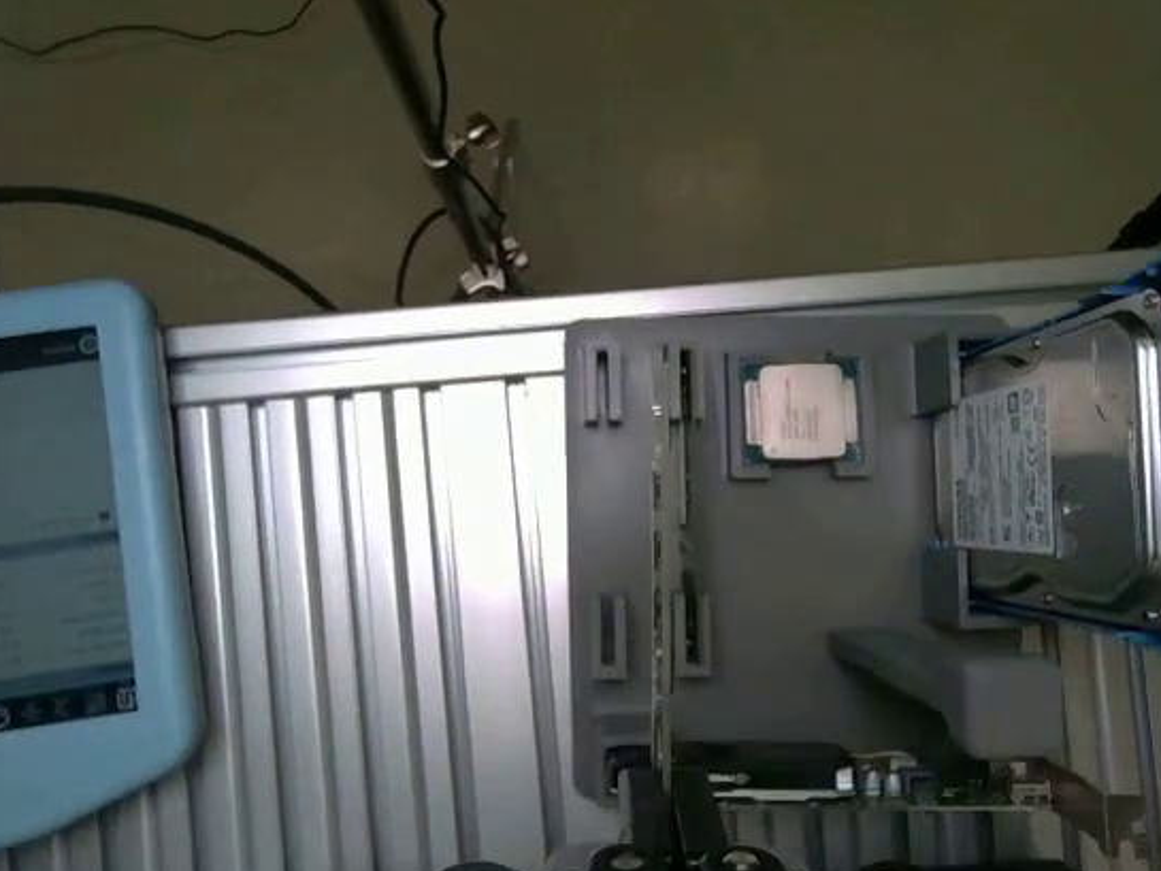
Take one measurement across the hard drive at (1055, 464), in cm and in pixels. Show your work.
Real size ≈ 10.2 cm
Endpoints: (1049, 324), (1063, 616)
Apparent size = √((1063 - 1049)² + (616 - 324)²) = 292 px
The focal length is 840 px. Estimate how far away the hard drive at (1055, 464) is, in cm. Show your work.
Depth = focal length · real size / apparent size = 840 · 10.2 / 292 = 29.3 cm
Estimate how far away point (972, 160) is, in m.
1.283
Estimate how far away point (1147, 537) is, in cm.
24.2
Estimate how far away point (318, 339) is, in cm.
38.8
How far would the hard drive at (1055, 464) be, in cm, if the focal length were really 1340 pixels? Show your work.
Depth = focal length · real size / apparent size = 1340 · 10.2 / 292 = 46.8 cm
